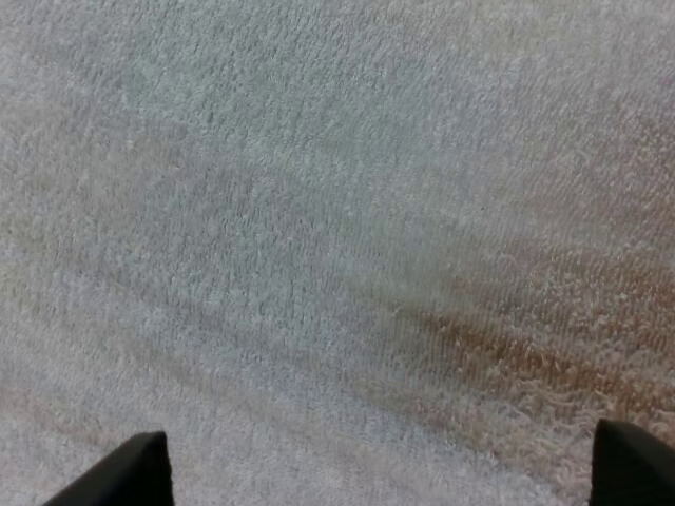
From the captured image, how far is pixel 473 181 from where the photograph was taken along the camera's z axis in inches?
11.41

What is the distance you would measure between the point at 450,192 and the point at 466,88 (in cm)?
4.8

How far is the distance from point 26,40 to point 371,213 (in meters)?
0.223

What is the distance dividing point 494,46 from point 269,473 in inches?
8.75

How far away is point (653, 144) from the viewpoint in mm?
272

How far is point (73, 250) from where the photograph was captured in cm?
34.0

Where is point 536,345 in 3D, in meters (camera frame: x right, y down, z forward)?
(0.082, 0.035, 0.277)

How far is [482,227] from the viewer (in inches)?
11.29

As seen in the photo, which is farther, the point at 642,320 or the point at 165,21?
the point at 165,21

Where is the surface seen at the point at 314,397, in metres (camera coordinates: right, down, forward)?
(-0.014, 0.063, 0.299)

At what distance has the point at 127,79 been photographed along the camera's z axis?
1.120 feet

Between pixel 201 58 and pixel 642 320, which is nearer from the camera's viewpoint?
pixel 642 320

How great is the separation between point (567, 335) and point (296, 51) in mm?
185

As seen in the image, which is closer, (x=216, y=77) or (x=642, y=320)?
(x=642, y=320)

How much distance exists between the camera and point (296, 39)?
12.54 inches

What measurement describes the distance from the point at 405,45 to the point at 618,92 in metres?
0.097

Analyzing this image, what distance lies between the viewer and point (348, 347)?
0.976ft

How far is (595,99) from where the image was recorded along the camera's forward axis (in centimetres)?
28.0

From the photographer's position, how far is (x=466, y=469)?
279mm

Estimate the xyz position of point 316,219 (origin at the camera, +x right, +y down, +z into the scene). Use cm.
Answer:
(-1.4, -2.1, 30.7)

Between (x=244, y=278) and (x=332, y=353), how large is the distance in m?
0.058
